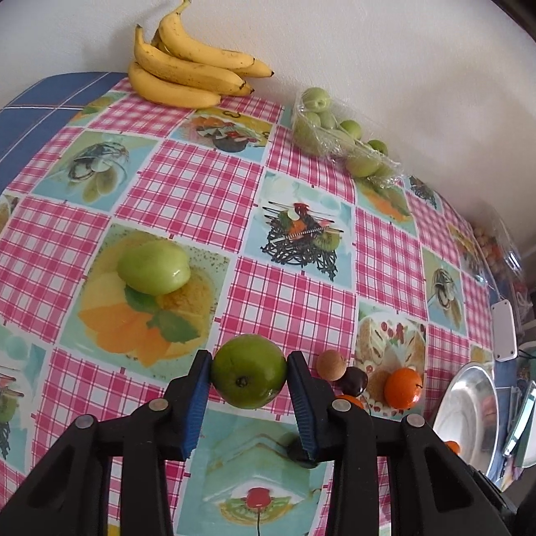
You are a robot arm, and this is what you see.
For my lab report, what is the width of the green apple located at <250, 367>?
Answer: Edge to edge, the green apple located at <250, 367> spans 3.4 centimeters.
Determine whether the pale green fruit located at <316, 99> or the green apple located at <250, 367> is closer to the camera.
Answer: Out of the pale green fruit located at <316, 99> and the green apple located at <250, 367>, closest to the camera is the green apple.
